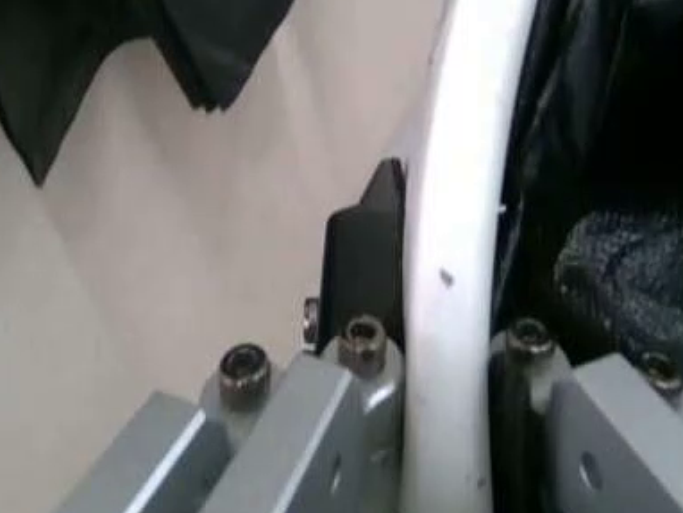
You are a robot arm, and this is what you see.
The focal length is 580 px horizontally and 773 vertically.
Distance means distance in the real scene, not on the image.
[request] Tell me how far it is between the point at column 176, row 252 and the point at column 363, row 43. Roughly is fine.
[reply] 191 mm
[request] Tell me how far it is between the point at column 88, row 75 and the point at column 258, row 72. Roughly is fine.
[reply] 125 mm
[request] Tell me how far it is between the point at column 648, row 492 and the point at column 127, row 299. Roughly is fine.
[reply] 399 mm
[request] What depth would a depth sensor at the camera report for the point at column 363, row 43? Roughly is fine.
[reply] 459 mm
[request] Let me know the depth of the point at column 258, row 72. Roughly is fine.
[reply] 410 mm
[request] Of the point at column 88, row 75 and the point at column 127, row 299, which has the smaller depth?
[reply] the point at column 88, row 75
